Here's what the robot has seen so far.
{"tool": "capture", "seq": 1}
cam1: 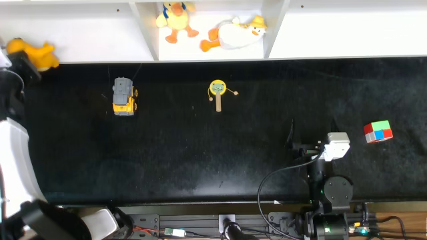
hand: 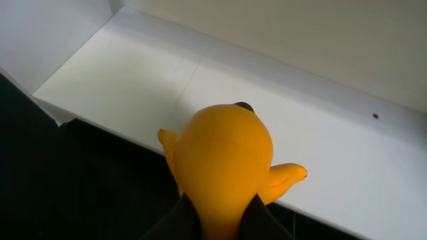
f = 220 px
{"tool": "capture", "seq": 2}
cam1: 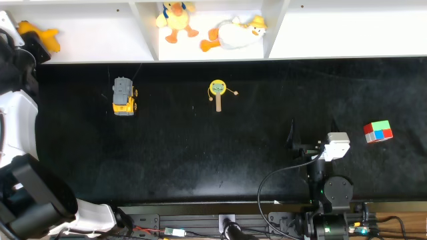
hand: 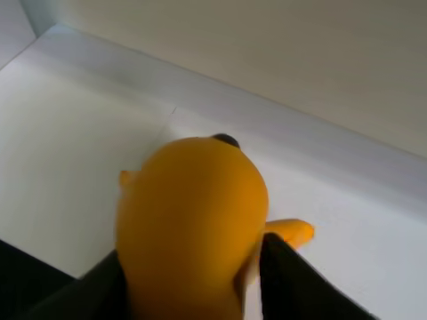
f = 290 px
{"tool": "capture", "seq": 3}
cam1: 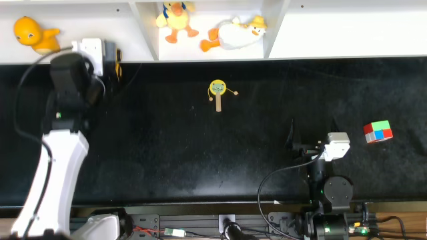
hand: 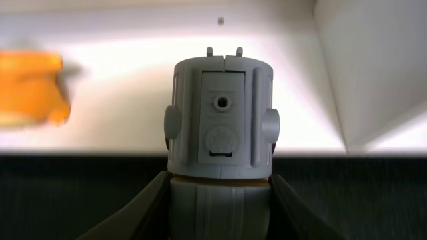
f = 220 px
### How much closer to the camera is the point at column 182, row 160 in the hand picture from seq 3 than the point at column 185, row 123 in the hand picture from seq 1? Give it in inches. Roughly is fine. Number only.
7

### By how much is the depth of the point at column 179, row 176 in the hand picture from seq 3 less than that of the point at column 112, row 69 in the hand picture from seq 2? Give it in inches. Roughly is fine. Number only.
7

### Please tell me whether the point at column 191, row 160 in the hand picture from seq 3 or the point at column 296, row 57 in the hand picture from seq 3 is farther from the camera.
point at column 296, row 57 in the hand picture from seq 3

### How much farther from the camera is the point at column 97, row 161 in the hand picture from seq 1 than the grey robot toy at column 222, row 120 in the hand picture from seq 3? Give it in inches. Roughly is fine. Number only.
9

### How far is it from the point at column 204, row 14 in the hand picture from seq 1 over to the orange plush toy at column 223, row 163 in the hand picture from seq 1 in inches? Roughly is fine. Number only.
11

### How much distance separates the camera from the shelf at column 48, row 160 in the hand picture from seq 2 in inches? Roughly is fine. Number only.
8

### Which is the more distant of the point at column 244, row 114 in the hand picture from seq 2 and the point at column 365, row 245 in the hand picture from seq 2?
point at column 244, row 114 in the hand picture from seq 2

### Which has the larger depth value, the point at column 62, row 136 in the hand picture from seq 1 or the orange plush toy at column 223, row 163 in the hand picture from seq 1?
point at column 62, row 136 in the hand picture from seq 1

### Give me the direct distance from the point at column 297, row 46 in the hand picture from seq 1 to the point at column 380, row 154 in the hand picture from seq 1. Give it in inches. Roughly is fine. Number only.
6

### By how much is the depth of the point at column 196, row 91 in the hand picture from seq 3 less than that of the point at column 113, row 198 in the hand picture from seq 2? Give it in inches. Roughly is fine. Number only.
4

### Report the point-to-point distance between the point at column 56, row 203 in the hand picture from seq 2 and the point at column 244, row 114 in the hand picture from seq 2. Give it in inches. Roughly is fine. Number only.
6

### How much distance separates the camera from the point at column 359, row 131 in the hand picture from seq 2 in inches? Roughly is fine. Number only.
10

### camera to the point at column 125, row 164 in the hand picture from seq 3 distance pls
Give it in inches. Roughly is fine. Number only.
12

